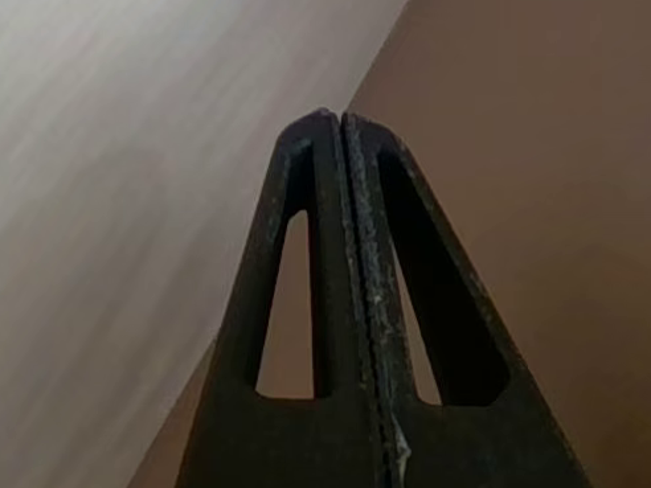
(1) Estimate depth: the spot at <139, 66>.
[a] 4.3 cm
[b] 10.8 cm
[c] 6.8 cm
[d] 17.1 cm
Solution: d
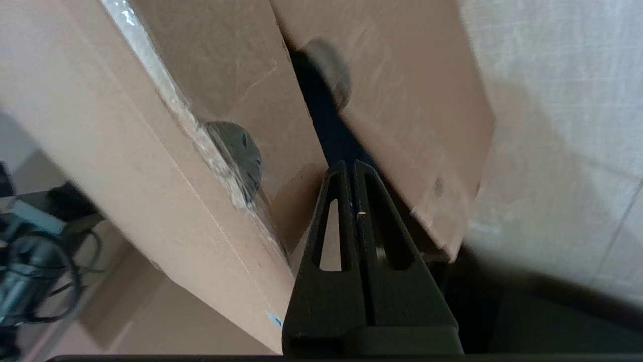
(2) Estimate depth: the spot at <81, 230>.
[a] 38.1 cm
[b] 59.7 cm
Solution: a
